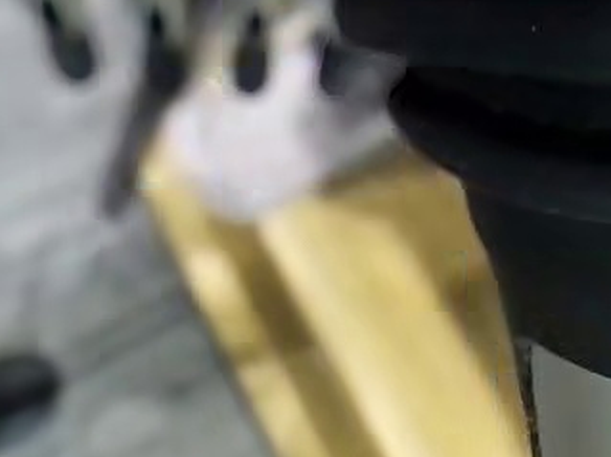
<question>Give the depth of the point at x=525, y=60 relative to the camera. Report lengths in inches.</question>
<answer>2.5 inches</answer>
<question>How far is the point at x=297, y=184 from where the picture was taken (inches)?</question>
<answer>14.1 inches</answer>
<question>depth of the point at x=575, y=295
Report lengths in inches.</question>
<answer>3.6 inches</answer>
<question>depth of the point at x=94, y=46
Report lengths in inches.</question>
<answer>6.0 inches</answer>
